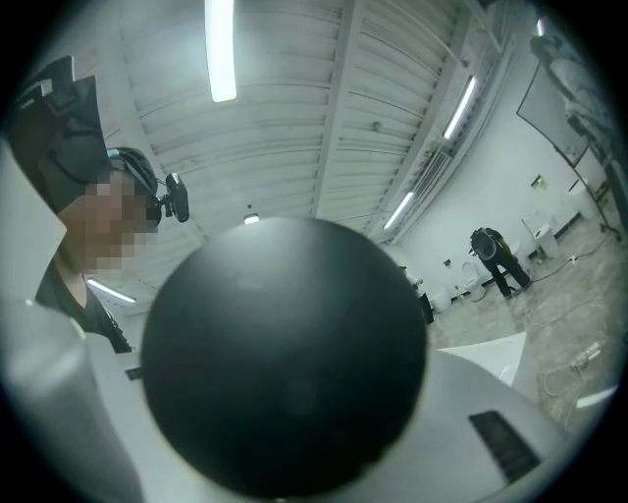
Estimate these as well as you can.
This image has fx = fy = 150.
Say the depth of the point at column 419, row 185.
About 2.54 meters.

For my depth test, please say which of the point at column 352, row 128 and the point at column 446, row 295 is the farther object.
The point at column 446, row 295.

depth check: the point at column 373, row 137 vs the point at column 333, row 122, which is farther
The point at column 373, row 137.

depth from camera for the point at column 286, row 131
About 1.20 meters.

distance camera the point at column 250, row 161
About 1.32 meters.

Could you tell me how far apart the point at column 419, row 185 and the point at column 333, row 122 really are?
About 2.46 meters.

how far the point at column 446, row 295 from the point at column 286, row 131
About 4.35 meters.

